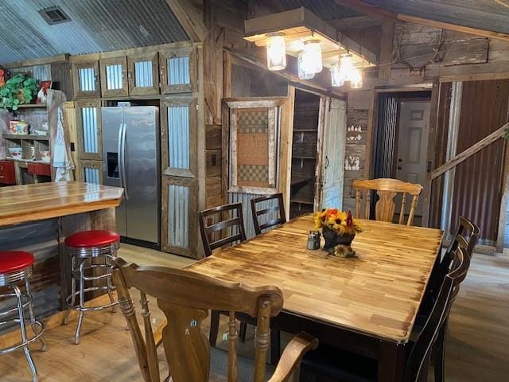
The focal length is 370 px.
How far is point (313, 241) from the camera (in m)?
2.205
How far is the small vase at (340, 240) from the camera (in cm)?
212.1
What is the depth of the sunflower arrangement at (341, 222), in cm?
208.8
